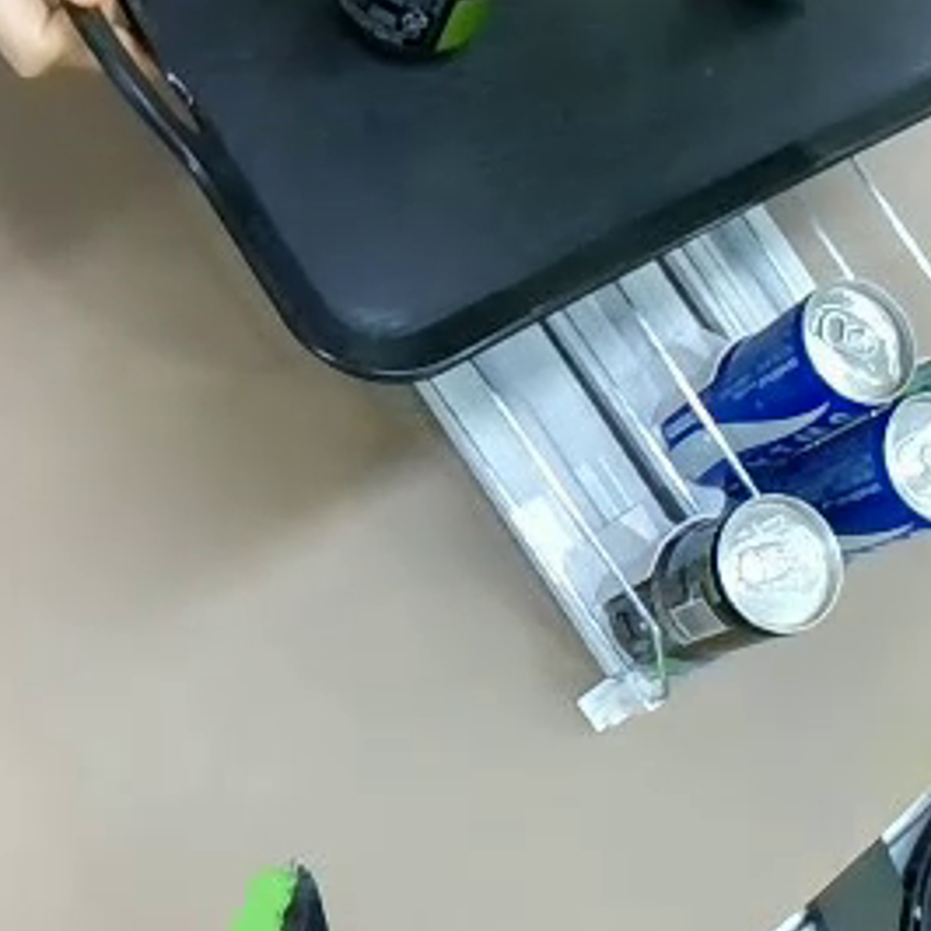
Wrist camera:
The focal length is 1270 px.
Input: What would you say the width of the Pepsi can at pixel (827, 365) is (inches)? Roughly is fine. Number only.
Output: 2
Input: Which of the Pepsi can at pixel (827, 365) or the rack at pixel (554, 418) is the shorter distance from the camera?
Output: Pepsi can
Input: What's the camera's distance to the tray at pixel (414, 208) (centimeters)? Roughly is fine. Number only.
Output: 41
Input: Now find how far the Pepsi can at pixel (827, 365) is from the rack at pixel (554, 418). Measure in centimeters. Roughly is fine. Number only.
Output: 15
